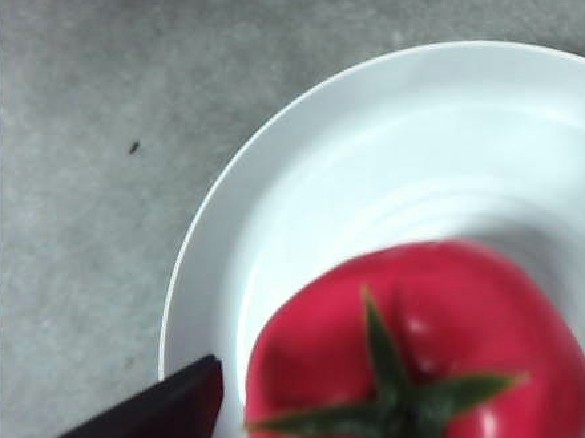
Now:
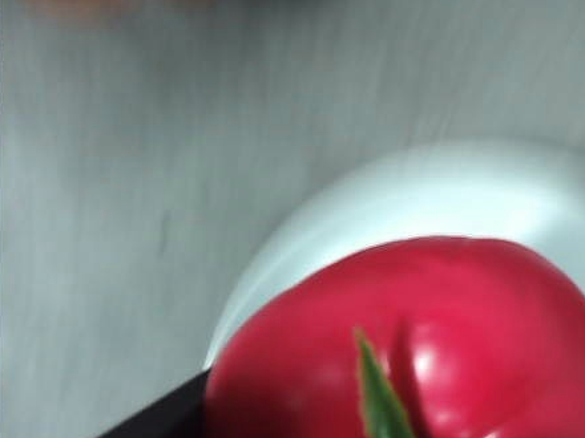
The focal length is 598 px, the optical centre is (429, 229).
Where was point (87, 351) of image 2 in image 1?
[62, 281]
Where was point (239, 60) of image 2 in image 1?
out of view
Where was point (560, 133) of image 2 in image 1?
[565, 14]
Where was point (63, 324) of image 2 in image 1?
[37, 254]
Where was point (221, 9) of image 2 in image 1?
out of view
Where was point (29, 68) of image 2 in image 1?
out of view
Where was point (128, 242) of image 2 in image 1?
[101, 163]
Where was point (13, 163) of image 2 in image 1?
out of view
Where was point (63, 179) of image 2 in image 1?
[35, 101]
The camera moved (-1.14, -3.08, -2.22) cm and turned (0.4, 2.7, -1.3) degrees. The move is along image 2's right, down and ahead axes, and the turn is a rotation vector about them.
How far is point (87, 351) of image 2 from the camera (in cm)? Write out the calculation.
Match in image 1: (62, 281)
Lens distortion: small
Corrected for the turn = (62, 281) rotated by (-0.4, -2.7, 1.3) degrees = (21, 278)
Parallax in y = 278 - 351 = -73 px
Pixels from centre = 278 - 229 = 49 px
Depth = (focal length × move down - pixels from centre × move ahead) / parallax = (598 × (-3.08) - 49 × (-2.22)) / (-73) = (-1841.84 - (-108.78)) / (-73) = -1733.06 / (-73) = 23.7 cm
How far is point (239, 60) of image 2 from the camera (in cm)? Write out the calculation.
Match in image 1: out of view, so can't triangulate
Depth by eye ≈ 23.6 cm
